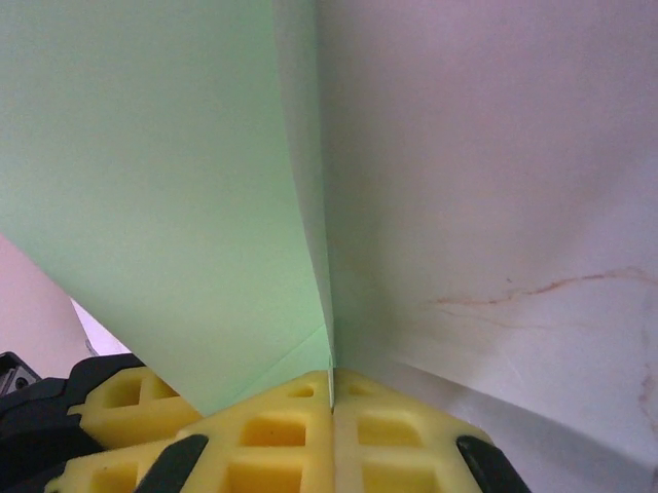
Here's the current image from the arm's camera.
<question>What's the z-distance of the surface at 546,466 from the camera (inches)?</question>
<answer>3.2</answer>
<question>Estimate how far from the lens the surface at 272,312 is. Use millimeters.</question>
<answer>108</answer>
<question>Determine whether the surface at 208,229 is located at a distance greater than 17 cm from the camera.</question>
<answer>no</answer>
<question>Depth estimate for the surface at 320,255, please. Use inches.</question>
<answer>4.1</answer>
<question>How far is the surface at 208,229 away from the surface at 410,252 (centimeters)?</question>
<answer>4.8</answer>
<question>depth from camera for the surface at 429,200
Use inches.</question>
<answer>3.1</answer>
